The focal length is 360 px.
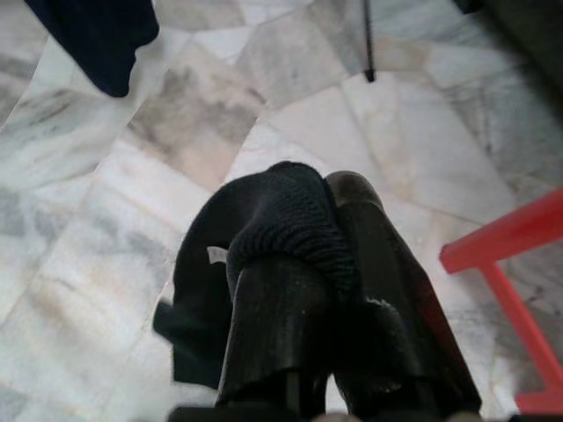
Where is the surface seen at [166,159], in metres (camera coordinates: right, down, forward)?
(-0.281, -0.117, 0.863)

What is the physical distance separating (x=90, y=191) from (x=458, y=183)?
0.858 meters

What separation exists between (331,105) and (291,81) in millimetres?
132

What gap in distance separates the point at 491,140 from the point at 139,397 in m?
0.948

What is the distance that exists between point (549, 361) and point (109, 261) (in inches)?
32.40

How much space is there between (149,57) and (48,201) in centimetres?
47.7

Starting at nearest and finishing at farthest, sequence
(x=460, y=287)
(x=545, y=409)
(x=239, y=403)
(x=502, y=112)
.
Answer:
(x=239, y=403) < (x=545, y=409) < (x=460, y=287) < (x=502, y=112)

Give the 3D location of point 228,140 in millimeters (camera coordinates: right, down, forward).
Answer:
(-134, -166, 878)

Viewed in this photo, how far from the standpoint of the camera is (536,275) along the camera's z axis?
2.389 feet

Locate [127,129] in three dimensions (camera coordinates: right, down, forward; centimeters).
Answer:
(-39.6, -19.9, 90.6)

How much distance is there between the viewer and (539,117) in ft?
2.899

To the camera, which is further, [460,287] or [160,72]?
[160,72]

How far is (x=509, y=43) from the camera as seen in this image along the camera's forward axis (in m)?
0.976

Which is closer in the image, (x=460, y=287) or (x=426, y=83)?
(x=460, y=287)

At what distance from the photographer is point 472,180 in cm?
82.5

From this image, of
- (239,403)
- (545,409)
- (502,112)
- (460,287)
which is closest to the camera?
(239,403)

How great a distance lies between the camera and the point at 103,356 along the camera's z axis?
68.9cm

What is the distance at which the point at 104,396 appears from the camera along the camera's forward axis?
66.3 cm

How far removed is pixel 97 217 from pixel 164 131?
0.263 metres

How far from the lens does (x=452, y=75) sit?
93.7cm

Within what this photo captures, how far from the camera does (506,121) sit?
2.888 ft

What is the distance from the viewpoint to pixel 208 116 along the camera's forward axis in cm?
91.1

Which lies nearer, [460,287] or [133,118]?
[460,287]
